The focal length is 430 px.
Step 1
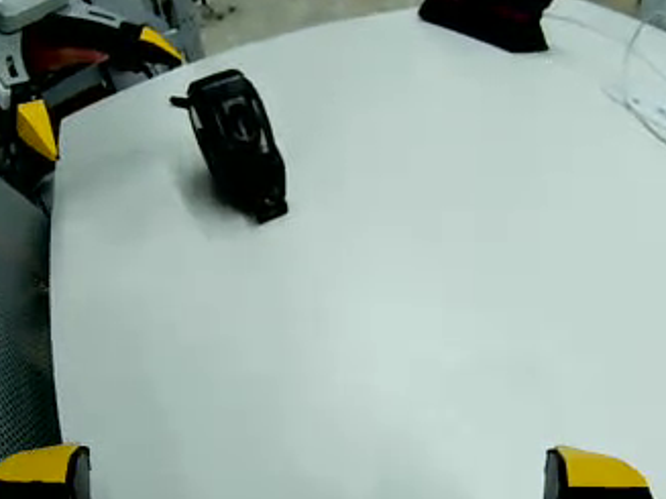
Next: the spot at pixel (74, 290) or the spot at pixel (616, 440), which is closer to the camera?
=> spot at pixel (616, 440)
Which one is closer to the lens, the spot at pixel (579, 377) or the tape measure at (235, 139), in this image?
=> spot at pixel (579, 377)
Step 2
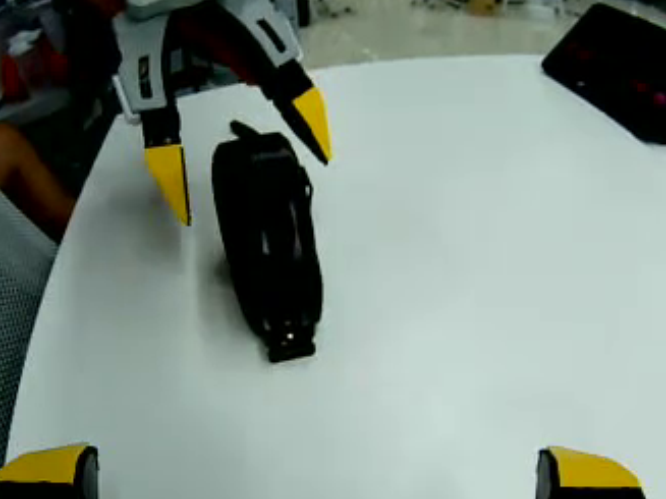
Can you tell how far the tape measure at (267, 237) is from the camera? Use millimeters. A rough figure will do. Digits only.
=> 198
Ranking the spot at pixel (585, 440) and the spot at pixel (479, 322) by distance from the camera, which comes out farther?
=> spot at pixel (479, 322)
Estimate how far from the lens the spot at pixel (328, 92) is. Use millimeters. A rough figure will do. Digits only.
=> 456
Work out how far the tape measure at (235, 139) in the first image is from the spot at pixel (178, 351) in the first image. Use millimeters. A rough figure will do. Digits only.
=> 138
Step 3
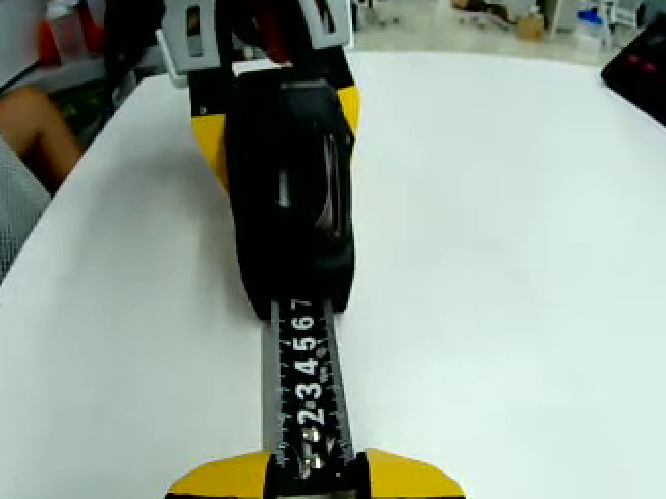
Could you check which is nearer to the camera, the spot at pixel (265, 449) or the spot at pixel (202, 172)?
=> spot at pixel (265, 449)
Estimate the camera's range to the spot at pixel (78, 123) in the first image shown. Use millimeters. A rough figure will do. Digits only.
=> 484
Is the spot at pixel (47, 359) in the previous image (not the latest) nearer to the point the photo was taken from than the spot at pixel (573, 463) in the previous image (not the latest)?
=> nope
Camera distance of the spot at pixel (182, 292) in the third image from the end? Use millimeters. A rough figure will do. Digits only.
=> 248
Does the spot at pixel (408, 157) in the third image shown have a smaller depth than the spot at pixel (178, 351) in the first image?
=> nope
